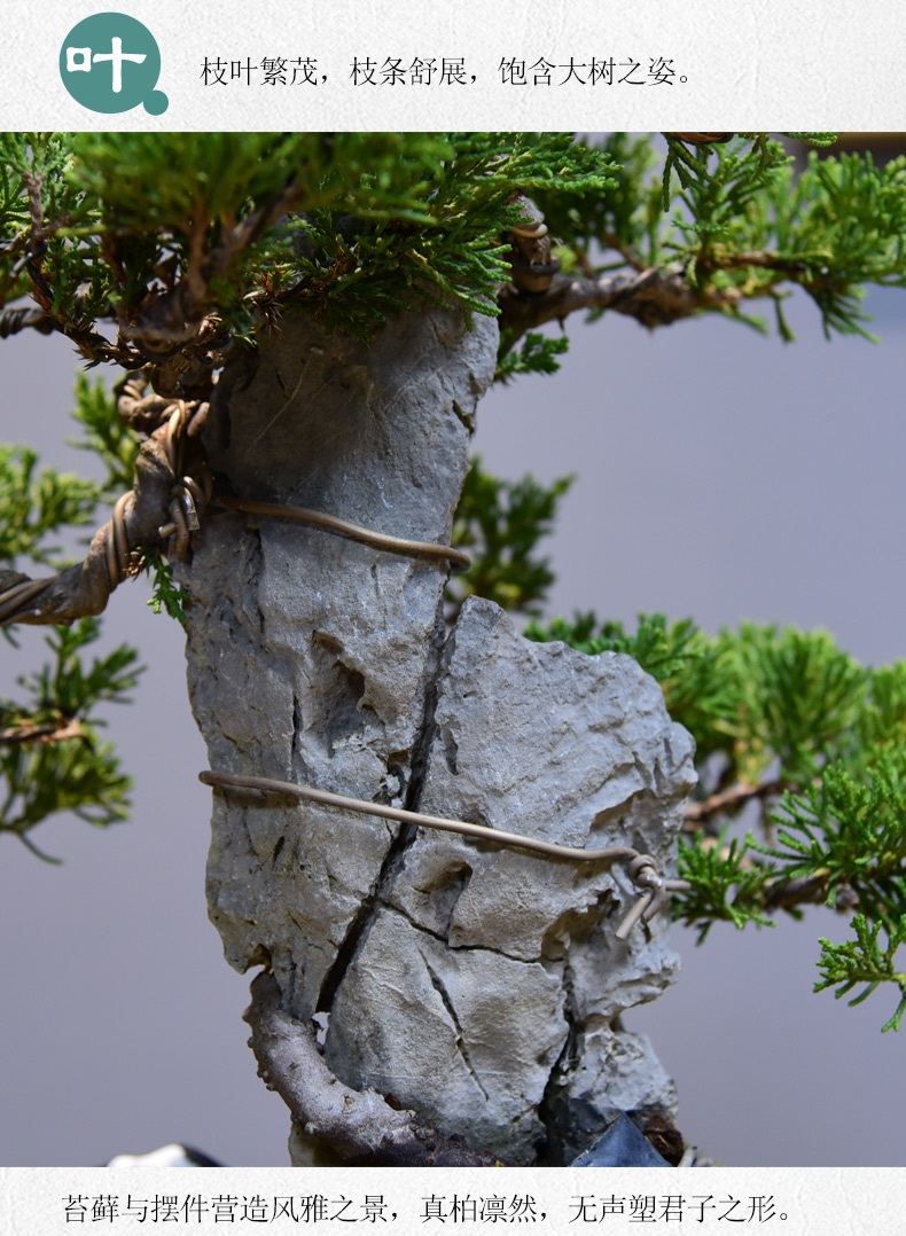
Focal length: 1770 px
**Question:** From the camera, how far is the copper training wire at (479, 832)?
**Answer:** 31.5 cm, roughly.

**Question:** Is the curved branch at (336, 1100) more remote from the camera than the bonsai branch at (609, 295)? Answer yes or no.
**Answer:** no

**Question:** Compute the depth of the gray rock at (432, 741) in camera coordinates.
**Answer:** Estimated at 32.4 cm.

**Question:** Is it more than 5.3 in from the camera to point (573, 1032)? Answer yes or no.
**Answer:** yes

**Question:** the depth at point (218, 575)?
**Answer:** Its depth is about 33.0 cm.

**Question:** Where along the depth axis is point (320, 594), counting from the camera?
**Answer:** I'd say 32.0 cm.

